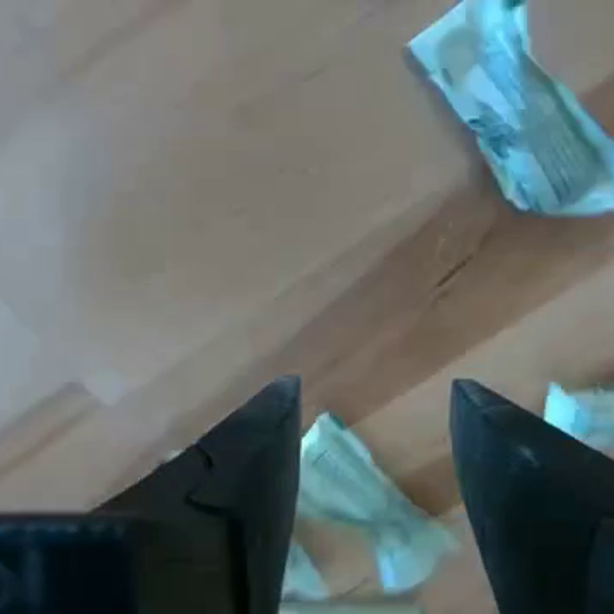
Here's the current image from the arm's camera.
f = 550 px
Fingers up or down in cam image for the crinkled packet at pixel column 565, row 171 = up
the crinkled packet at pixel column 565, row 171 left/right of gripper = right
